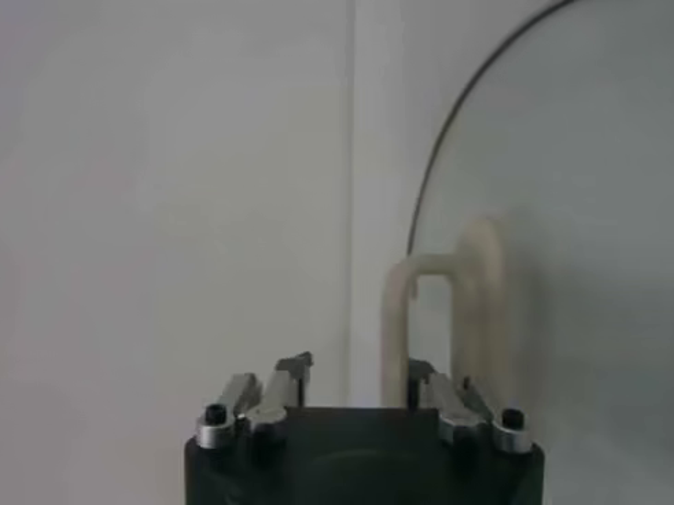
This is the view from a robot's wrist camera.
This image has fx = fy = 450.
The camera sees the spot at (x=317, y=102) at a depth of 0.497 m.
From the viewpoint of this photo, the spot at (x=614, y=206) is 0.163 m away.
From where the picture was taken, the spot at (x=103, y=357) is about 0.485 m away.
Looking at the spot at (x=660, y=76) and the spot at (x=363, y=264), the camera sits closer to the spot at (x=660, y=76).
